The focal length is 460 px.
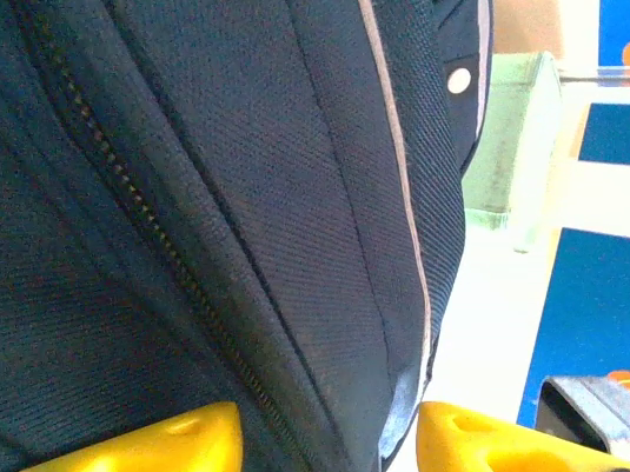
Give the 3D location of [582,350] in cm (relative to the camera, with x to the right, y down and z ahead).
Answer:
(41.6, 17.8, 70.4)

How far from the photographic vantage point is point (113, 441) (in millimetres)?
73

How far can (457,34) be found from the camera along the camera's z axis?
0.892 feet

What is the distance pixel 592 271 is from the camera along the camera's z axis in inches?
28.13

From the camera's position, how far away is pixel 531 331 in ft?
2.434

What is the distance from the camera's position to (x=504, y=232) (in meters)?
0.560

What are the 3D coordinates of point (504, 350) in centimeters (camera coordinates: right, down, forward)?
(31.6, 19.0, 75.8)

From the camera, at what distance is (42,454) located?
74 mm

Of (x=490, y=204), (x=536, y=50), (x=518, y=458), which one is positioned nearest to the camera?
(x=518, y=458)

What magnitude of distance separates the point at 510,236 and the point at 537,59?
21.2cm

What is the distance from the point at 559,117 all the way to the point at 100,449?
788 mm

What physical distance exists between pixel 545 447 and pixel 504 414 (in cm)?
77.3

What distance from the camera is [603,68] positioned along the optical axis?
721mm

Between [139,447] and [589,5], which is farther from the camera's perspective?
[589,5]

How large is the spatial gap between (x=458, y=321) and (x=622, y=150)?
1.237ft

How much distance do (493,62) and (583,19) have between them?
6.68 inches

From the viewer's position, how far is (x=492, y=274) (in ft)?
2.570

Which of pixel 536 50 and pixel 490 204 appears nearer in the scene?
pixel 490 204

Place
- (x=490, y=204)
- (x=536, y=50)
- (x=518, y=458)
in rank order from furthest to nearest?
(x=536, y=50) → (x=490, y=204) → (x=518, y=458)

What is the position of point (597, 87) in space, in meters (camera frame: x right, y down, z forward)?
(0.457, -0.240, 0.744)

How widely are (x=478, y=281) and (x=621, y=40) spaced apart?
0.411 metres

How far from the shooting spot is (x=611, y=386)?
0.466 feet

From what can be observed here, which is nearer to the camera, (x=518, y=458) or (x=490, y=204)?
(x=518, y=458)
